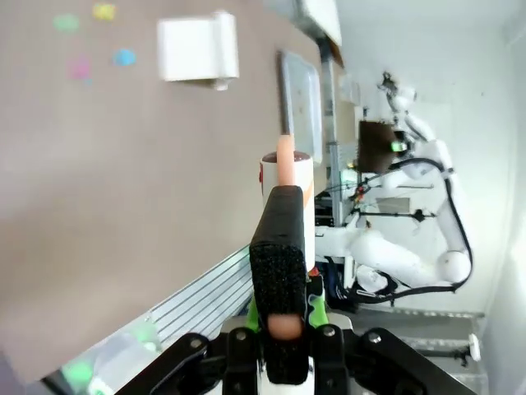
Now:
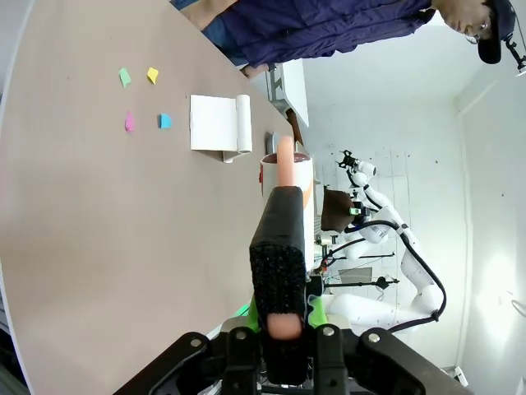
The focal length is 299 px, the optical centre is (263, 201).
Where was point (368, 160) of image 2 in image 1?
[410, 84]
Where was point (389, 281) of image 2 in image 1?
[426, 215]
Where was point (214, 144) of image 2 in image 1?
[194, 72]
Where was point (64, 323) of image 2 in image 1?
[18, 284]
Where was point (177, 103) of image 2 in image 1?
[145, 34]
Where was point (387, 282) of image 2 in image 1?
[424, 216]
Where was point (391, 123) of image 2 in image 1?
[436, 47]
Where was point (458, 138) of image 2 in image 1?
[505, 72]
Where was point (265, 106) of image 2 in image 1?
[279, 25]
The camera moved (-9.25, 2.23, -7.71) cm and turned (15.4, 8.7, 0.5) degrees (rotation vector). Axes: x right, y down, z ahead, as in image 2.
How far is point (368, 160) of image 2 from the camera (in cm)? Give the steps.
Match in image 1: (410, 84)
Lens distortion: too large to triangulate
Estimated depth ≈ 392.4 cm
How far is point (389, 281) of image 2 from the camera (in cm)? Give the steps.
Match in image 1: (426, 215)
Lens distortion: too large to triangulate
Estimated depth ≈ 248.2 cm
